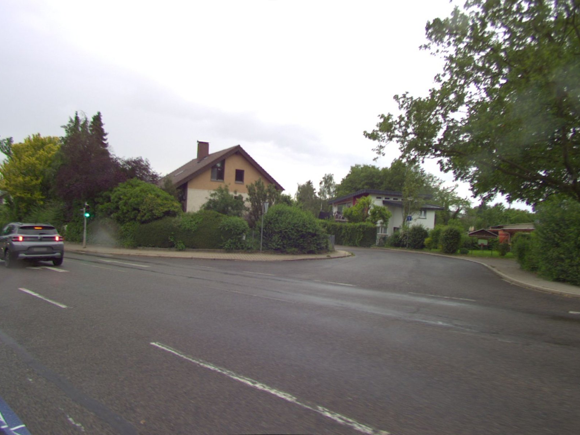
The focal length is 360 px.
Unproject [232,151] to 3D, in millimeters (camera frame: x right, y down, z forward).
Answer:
(-5537, -6198, 34602)

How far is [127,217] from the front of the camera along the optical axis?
2302cm

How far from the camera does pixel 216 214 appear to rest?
70.9 feet

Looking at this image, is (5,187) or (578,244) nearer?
(578,244)

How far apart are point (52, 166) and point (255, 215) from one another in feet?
89.6

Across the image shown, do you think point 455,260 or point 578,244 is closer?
point 578,244

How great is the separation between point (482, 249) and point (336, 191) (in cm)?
3921

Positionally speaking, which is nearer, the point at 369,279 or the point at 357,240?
the point at 369,279

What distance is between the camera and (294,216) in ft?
73.5

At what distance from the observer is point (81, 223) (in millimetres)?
27539

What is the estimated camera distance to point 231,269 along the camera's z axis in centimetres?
1385

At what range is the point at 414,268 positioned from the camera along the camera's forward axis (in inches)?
680

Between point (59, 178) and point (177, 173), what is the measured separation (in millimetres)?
16608

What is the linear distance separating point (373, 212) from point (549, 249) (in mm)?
23329

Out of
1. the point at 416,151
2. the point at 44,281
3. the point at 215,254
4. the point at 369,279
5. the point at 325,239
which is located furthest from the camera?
the point at 325,239

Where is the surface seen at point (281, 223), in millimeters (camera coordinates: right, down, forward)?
(-544, 375, 21516)

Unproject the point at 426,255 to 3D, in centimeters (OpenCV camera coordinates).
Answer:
(1106, 301, 2995)

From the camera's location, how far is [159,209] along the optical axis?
73.6 ft

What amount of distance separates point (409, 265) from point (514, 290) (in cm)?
916

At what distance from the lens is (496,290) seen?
9.91 metres

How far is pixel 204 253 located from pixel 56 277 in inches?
415

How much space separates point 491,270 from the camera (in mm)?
18390

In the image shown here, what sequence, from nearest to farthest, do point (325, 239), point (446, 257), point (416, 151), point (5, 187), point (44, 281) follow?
point (44, 281) < point (416, 151) < point (325, 239) < point (446, 257) < point (5, 187)
